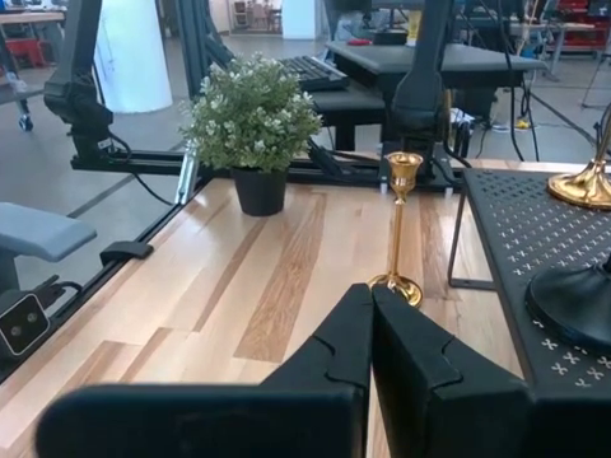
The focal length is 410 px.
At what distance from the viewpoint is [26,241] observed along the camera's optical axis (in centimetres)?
66.1

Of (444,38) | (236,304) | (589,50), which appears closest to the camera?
(236,304)

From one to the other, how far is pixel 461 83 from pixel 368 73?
233mm

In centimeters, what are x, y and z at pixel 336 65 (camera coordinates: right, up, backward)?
(9.8, 50.6, -127.5)

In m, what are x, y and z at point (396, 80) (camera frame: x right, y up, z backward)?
(0.218, 0.354, -0.975)

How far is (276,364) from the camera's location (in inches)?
15.00

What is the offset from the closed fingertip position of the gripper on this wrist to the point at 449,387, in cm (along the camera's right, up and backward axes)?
(0.2, -0.2, 5.3)

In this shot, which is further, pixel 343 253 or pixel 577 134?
pixel 577 134

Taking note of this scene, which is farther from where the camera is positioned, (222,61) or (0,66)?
(0,66)

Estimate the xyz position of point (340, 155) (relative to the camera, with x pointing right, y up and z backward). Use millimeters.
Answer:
(71, 146, -827)

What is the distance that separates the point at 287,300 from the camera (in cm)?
45.9

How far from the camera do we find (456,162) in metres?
0.772

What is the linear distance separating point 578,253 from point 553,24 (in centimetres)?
584.0

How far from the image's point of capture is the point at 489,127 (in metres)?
3.308

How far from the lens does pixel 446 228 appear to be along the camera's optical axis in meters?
0.590

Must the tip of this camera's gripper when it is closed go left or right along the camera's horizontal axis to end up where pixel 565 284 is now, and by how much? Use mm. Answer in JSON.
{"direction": "right", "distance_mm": 127}

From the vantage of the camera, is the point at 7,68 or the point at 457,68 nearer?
the point at 457,68

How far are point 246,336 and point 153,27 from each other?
3.790 meters

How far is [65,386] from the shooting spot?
368 millimetres

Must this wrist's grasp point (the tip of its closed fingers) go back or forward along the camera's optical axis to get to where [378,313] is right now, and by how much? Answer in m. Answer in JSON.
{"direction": "back", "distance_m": 0.023}

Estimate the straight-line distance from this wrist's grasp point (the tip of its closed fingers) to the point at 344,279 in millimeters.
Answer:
386

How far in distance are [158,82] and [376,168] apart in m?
3.508

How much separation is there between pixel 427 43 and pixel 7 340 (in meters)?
0.627

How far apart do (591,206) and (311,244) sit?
0.328 metres

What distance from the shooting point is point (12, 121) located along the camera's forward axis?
4.147 meters

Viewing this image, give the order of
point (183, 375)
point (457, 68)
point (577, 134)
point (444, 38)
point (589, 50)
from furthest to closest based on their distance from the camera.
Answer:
point (589, 50)
point (577, 134)
point (457, 68)
point (444, 38)
point (183, 375)

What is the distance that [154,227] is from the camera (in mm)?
612
